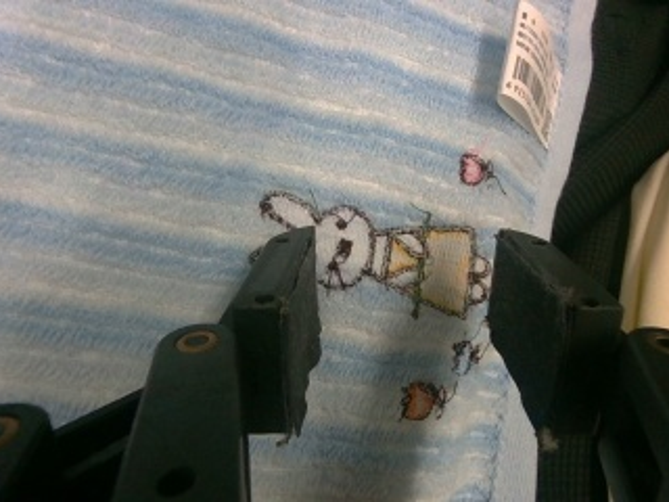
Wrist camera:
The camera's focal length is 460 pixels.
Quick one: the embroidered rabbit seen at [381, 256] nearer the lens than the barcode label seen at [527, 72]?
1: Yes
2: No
1
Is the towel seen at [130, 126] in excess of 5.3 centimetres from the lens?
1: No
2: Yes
2
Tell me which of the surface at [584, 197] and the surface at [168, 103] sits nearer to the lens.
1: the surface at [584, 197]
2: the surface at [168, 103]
2
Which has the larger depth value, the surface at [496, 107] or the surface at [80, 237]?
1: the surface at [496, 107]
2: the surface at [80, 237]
1
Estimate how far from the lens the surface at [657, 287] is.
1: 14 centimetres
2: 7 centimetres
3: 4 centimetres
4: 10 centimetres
1
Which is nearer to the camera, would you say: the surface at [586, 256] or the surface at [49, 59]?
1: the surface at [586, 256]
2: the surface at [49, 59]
2
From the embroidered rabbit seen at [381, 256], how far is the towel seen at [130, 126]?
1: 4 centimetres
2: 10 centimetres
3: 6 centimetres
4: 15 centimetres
3
